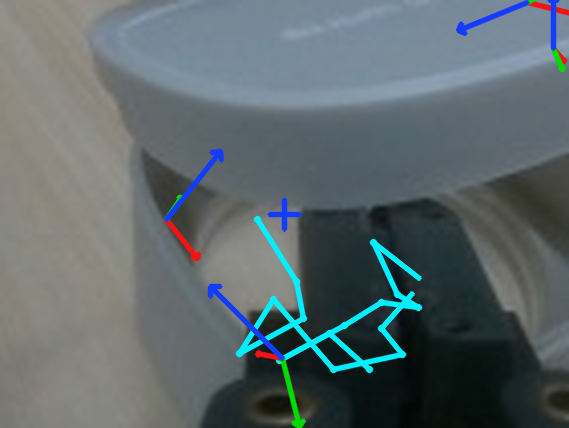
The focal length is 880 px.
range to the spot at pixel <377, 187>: 116 mm
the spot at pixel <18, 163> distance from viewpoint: 285 mm
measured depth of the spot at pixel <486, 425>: 74 mm
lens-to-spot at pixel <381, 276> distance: 90 mm
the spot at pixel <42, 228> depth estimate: 267 mm
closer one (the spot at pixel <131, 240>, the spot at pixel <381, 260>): the spot at pixel <381, 260>
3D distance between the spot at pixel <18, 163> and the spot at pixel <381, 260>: 215 mm
